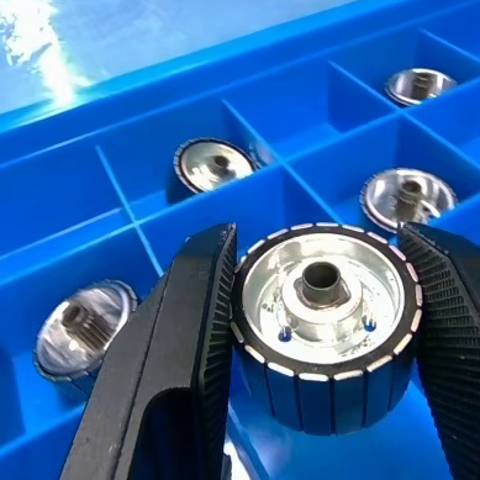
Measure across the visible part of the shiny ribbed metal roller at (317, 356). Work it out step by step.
True span: about 3.7 cm
Endpoints: (304, 430), (341, 225)
Span in pixels = sqrt((341 - 304)^2 + (430 - 225)^2) = 208 px
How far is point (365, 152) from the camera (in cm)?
19.4
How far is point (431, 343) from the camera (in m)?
0.080
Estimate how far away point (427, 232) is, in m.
0.089
